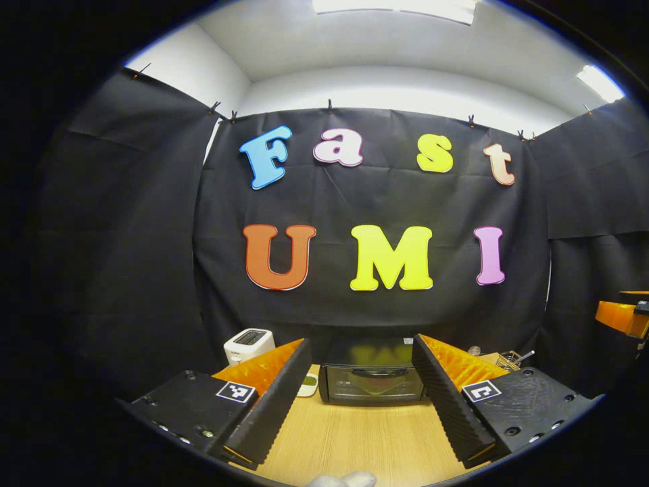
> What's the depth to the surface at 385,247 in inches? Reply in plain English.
Roughly 31.7 inches.
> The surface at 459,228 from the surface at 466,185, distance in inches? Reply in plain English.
About 9.6 inches.
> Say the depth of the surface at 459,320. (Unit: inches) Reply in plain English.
Depth: 27.3 inches.
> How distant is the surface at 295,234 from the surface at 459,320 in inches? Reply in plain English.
I get 30.6 inches.
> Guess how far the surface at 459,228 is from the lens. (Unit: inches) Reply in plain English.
Roughly 30.2 inches from the viewpoint.
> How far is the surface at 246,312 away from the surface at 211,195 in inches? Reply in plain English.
They're about 22.9 inches apart.
